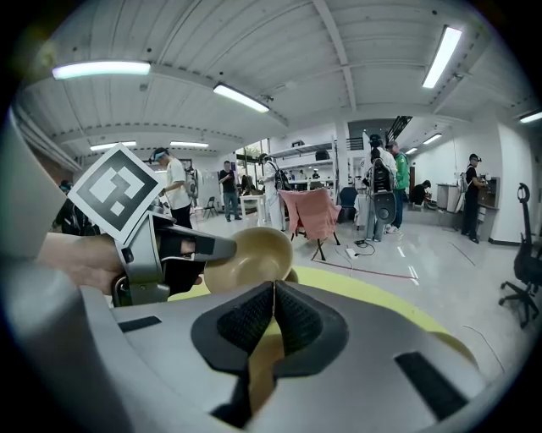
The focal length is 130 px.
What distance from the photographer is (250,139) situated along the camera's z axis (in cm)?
421.1

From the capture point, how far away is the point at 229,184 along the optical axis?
347.3 centimetres

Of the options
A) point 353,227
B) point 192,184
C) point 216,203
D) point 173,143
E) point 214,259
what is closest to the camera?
point 214,259

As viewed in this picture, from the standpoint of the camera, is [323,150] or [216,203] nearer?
[323,150]

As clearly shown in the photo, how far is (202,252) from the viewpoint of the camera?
0.134 meters

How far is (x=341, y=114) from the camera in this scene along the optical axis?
8.274 feet

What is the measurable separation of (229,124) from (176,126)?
1516mm

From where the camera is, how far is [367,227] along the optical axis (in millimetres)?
1763

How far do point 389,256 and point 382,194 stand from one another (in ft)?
2.775

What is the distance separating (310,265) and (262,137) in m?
4.320

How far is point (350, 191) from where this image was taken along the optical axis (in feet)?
8.889

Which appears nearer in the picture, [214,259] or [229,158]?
[214,259]

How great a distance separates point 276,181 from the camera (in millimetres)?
2243

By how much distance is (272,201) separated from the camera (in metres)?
2.421

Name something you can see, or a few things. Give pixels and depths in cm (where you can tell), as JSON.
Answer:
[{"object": "draped chair", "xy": [312, 214], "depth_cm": 138.4}, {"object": "bowl", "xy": [246, 256]}]

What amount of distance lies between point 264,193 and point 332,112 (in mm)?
2846

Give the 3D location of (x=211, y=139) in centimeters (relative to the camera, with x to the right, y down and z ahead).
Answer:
(-211.7, -274.1, 379.7)

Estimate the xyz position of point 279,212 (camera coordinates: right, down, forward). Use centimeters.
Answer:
(14.3, -12.1, 247.4)
